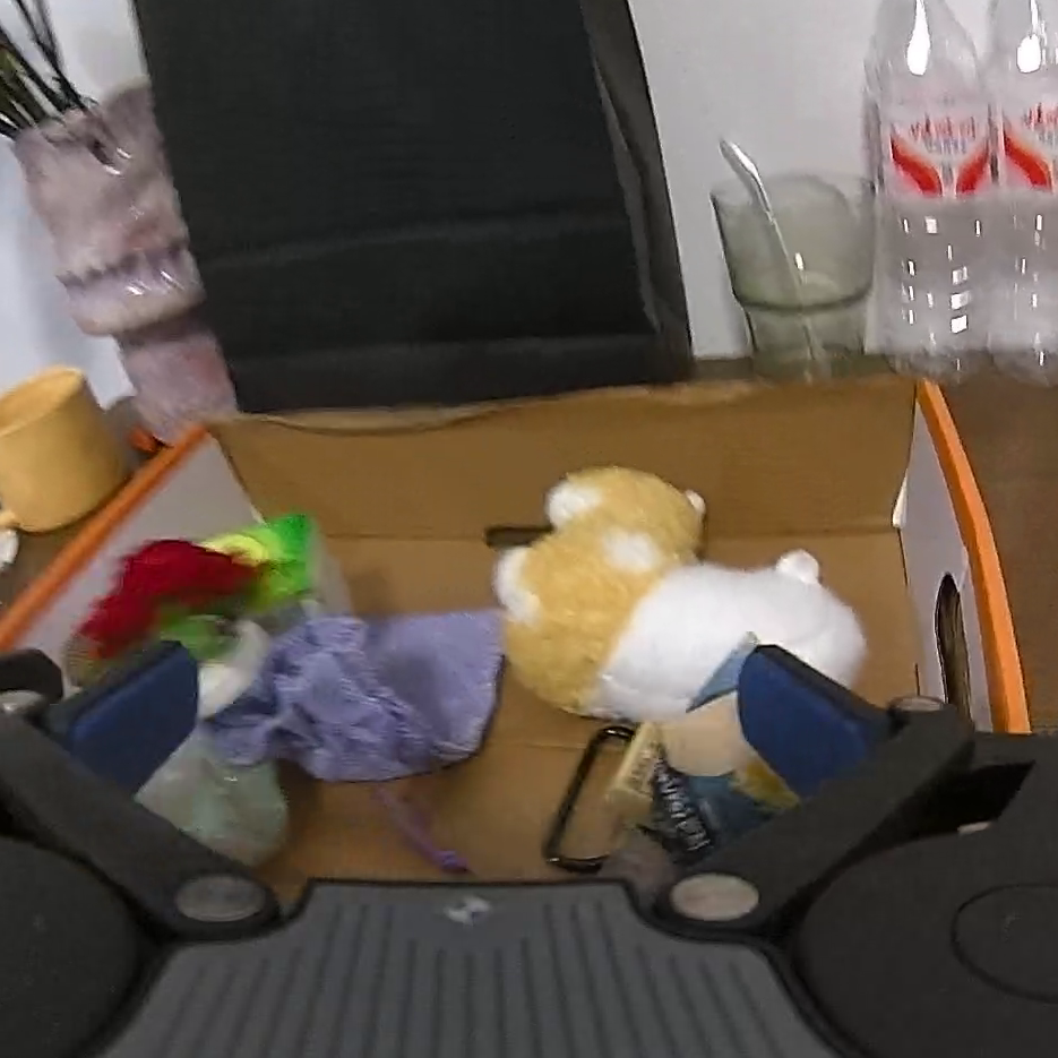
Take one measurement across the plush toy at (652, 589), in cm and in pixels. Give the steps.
True size ≈ 10.3 cm
Opposite edges: (506, 618), (815, 559)
Apparent size = √((815 − 506)² + (618 − 559)²) = 315 px
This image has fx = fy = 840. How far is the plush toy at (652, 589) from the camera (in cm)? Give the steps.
Distance from the camera = focal length × true size ÷ apparent size = 840 × 10.3 ÷ 315 = 27.5 cm
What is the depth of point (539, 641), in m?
0.262
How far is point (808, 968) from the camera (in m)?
0.046
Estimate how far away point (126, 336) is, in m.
0.533
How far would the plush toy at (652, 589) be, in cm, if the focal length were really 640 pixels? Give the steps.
Distance from the camera = focal length × true size ÷ apparent size = 640 × 10.3 ÷ 315 = 20.9 cm
